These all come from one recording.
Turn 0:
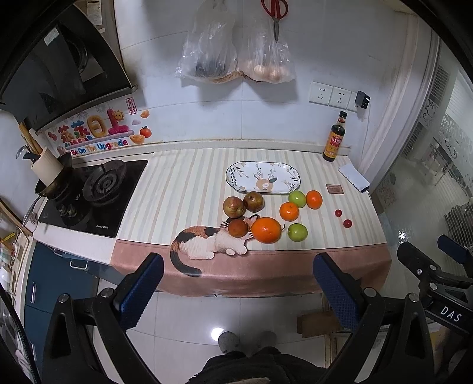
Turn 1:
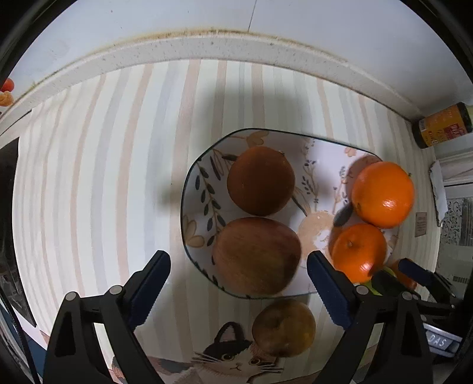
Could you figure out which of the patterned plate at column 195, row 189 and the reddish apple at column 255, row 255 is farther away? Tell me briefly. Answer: The patterned plate is more distant.
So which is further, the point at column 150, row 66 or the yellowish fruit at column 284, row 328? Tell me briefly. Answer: I'd go with the point at column 150, row 66.
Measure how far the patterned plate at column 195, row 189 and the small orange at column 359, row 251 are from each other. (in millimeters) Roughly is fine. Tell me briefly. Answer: My estimate is 158 millimetres.
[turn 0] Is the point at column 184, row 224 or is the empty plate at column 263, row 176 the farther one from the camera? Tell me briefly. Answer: The empty plate at column 263, row 176 is farther.
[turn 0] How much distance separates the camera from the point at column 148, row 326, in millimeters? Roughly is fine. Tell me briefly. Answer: I'd say 941 millimetres.
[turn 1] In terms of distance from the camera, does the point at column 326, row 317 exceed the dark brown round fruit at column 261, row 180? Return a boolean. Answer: true
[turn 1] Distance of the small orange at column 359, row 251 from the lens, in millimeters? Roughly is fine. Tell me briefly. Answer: I'd say 133 millimetres.
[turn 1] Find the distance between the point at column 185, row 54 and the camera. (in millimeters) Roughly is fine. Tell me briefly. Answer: It's about 169 millimetres away.
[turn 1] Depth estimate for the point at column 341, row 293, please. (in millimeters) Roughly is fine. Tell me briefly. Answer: I'd estimate 66 millimetres.
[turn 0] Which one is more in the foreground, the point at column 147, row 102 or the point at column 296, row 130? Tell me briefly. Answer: The point at column 147, row 102 is in front.
